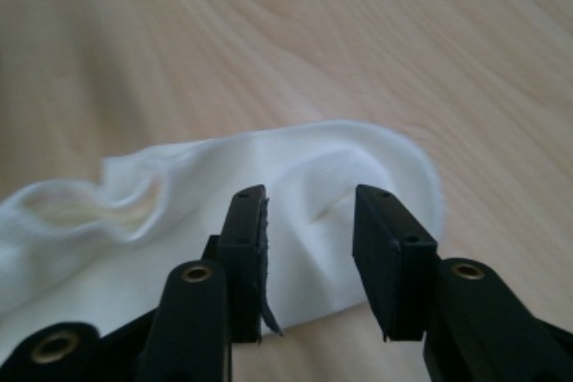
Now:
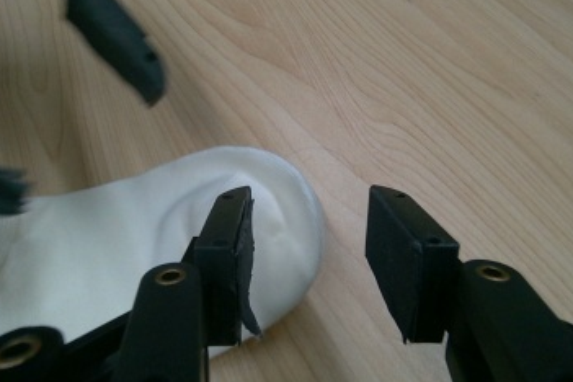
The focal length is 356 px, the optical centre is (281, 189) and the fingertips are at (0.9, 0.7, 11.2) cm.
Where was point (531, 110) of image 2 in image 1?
[562, 119]
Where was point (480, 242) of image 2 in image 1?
[508, 253]
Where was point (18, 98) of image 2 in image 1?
[38, 82]
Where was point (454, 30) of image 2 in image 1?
[487, 30]
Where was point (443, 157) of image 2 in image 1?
[473, 165]
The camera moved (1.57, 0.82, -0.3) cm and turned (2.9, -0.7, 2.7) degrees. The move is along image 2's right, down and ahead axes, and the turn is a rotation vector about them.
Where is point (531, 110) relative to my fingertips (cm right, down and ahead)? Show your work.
Match in image 1: (562, 119)
Lens distortion: small
Without the rotation = (562, 119) rotated by (-2.9, 0.7, -2.7) degrees = (563, 124)
Disparity in x = 563 - 531 = 32 px
Pixels from centre = 563 - 281 = 282 px
Depth = (focal length * move right - pixels from centre * move ahead) / disparity = (356 * 1.57 - 282 * (-0.3)) / 32 = (558.92 - (-84.6)) / 32 = 643.52 / 32 = 20.1 cm
Right of the camera = (x - centre x) * depth / focal length = (531 - 281) * 20.1 / 356 = 14.1 cm
Down from the camera = (y - centre y) * depth / focal length = (110 - 189) * 20.1 / 356 = -4.5 cm
Offset = (right, down, depth) - fingertips = (14.1, -4.5, 20.1) - (0.9, 0.7, 11.2) = (13.2, -5.2, 8.9) cm
Between the fingers? no
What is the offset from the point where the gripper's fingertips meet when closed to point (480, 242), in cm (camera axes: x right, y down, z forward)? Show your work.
Match in image 1: (508, 253)
Lens distortion: small
Without the rotation = (508, 253) rotated by (-2.9, 0.7, -2.7) degrees = (520, 261)
Disparity in x = 520 - 480 = 40 px
Pixels from centre = 520 - 281 = 239 px
Depth = (focal length * move right - pixels from centre * move ahead) / disparity = (356 * 1.57 - 239 * (-0.3)) / 40 = (558.92 - (-71.7)) / 40 = 630.62 / 40 = 15.8 cm
Right of the camera = (x - centre x) * depth / focal length = (480 - 281) * 15.8 / 356 = 8.8 cm
Down from the camera = (y - centre y) * depth / focal length = (242 - 189) * 15.8 / 356 = 2.4 cm
Offset = (right, down, depth) - fingertips = (8.8, 2.4, 15.8) - (0.9, 0.7, 11.2) = (7.9, 1.7, 4.6) cm
Between the fingers? no
